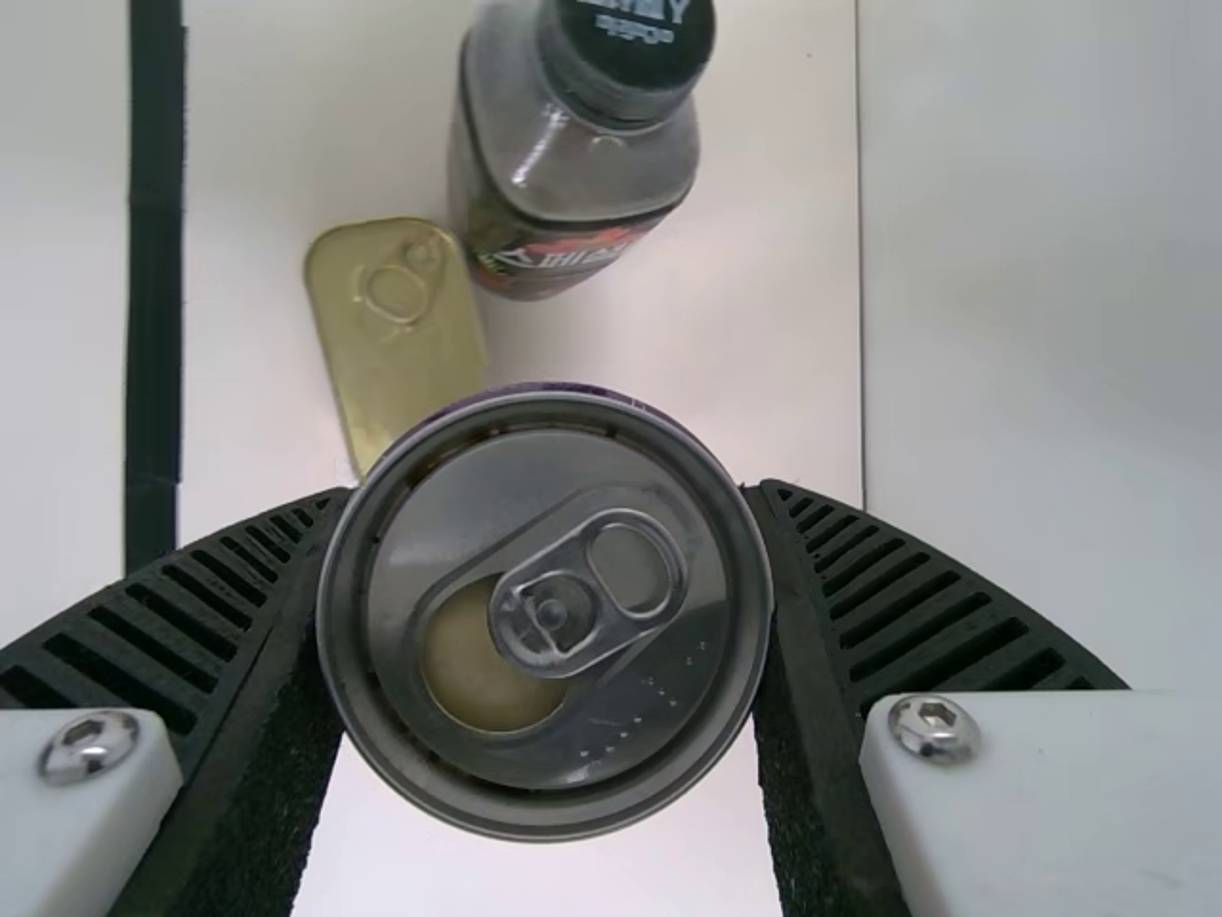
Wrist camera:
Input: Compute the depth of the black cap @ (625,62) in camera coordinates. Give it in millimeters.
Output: 166 mm
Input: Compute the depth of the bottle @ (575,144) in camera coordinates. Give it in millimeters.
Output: 191 mm
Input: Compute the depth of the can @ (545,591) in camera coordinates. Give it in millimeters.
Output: 90 mm
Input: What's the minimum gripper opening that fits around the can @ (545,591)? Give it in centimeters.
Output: 5.5 cm
